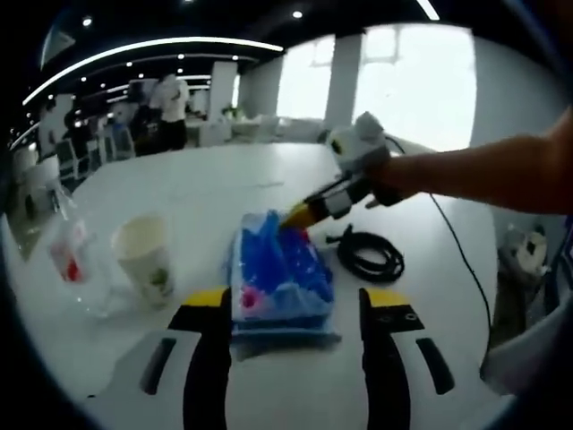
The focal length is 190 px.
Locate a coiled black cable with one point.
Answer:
(369, 256)

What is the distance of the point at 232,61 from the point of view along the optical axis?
13.532 feet

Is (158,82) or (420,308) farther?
(158,82)

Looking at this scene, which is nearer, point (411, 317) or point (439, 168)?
point (411, 317)

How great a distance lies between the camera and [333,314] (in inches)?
7.08

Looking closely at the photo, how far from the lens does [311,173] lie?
615 millimetres

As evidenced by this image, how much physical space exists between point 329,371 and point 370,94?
2975 mm

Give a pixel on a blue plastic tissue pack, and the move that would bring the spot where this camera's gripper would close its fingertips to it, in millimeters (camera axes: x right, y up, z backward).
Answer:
[283, 273], offset (-7, -4, -32)

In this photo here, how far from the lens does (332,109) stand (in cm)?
281.2

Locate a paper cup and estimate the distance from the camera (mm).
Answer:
(145, 255), 119 mm

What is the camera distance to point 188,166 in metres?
0.57

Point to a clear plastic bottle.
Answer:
(72, 251)

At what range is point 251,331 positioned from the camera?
0.433 feet

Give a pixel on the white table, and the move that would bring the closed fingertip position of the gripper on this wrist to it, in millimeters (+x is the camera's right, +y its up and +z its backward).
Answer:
(214, 184), offset (-203, 117, -333)

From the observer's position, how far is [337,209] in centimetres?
24.1

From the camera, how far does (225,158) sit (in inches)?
27.32

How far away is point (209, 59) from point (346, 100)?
167.03 inches

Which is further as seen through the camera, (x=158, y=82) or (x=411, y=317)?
(x=158, y=82)

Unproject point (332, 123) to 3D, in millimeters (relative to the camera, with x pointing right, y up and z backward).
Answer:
(640, 1440, -2892)

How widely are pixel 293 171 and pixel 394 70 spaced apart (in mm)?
2487

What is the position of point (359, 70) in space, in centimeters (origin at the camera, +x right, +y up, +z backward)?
(98.1, 209.4, -216.8)

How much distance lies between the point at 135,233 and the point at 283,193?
0.34 m
